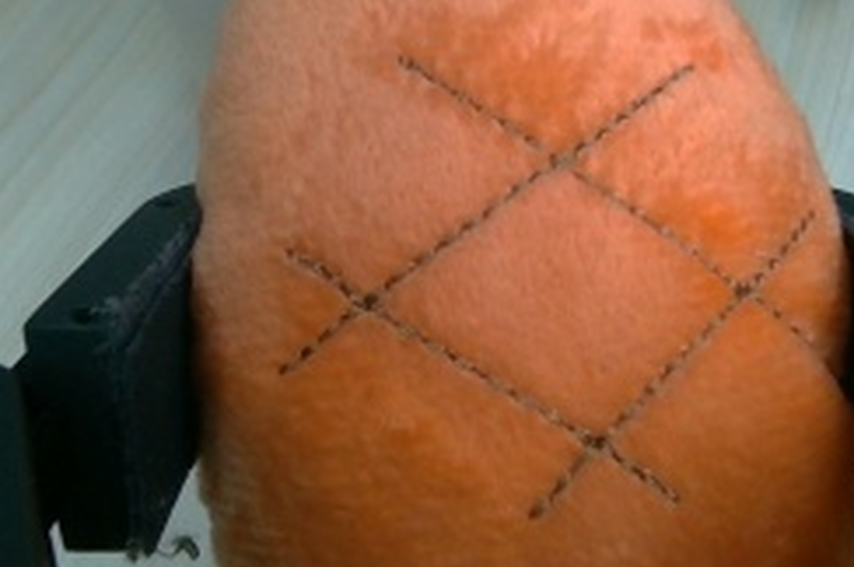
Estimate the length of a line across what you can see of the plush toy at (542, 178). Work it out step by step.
Real size ~ 6.4 cm
Opposite edges: (201, 178), (824, 178)
Apparent size = 824 - 201 = 623 px
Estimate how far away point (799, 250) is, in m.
0.074
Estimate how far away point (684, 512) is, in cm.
6.7
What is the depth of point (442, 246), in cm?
6.7
